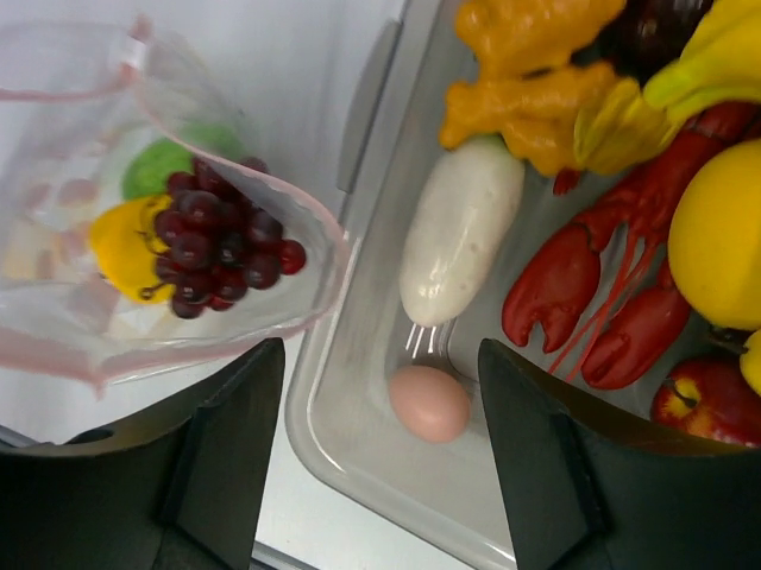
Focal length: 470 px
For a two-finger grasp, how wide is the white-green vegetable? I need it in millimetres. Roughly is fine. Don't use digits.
Fifty-four millimetres
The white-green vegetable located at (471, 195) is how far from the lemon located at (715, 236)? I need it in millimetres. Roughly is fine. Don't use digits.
One hundred twenty millimetres
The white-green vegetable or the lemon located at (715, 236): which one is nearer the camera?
The lemon
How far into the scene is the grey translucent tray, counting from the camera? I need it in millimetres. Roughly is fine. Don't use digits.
Two hundred seventy-seven millimetres
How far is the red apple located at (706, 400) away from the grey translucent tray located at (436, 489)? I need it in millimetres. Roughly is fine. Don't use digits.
One hundred fifty-two millimetres
